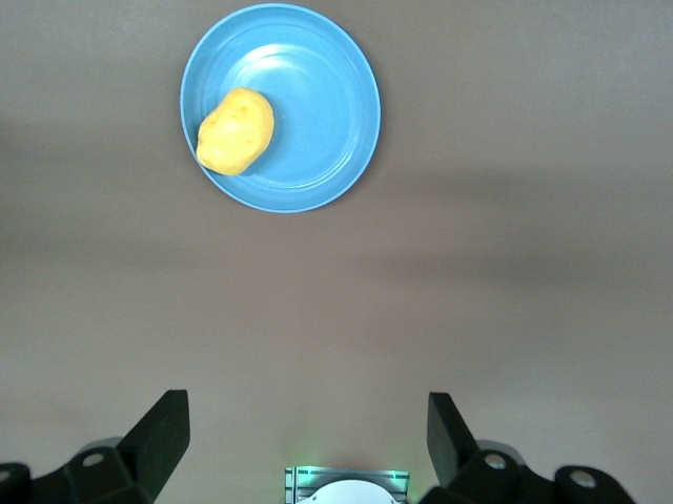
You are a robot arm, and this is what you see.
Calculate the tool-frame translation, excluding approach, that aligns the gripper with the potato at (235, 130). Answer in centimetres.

8.6 cm to the left, then 15.0 cm up

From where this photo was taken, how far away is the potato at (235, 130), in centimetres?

approx. 38.7 cm

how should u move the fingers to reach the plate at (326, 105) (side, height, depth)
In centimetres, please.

0.0 cm to the right, then 18.2 cm up, then 27.9 cm forward

